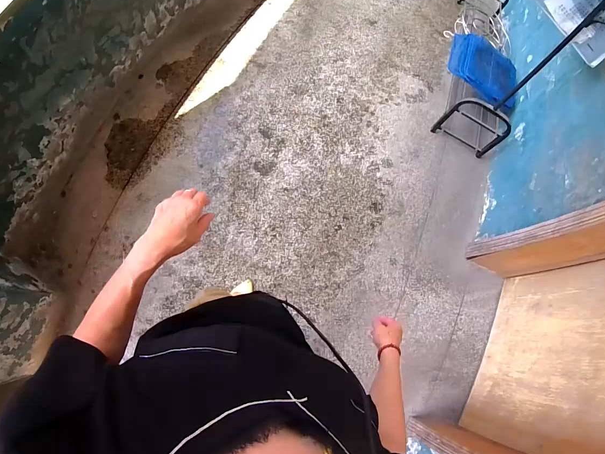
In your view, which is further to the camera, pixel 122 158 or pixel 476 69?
pixel 476 69

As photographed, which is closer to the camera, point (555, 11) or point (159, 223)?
point (159, 223)

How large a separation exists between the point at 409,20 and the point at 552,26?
1.033 metres

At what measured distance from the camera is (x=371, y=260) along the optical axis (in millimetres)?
1481

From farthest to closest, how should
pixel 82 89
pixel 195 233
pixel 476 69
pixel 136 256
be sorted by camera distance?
pixel 476 69
pixel 82 89
pixel 195 233
pixel 136 256

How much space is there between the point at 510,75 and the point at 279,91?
141.4 centimetres

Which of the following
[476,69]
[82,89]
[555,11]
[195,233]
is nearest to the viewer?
[195,233]

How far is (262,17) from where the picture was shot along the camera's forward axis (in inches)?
65.74

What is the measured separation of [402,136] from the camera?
1663 millimetres

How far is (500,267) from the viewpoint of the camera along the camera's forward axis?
136.4cm

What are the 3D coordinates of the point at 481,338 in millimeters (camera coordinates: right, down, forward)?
(910, 588, 1462)

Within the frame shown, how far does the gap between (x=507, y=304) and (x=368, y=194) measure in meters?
0.933

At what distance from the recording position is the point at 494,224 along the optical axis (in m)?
1.486

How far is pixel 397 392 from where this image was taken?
510 millimetres

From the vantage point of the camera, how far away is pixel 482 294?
1.520 metres

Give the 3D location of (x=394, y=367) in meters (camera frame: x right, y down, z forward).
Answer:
(0.167, 0.263, 0.562)

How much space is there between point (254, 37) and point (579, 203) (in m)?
1.801

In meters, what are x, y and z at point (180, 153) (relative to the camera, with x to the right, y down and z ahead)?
(-0.570, -0.333, 1.448)

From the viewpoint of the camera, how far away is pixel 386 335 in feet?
2.035

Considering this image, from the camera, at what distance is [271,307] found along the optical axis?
0.551 meters

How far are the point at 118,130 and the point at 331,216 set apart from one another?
3.678 feet

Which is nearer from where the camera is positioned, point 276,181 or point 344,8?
point 276,181

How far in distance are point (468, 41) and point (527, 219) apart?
107.5cm
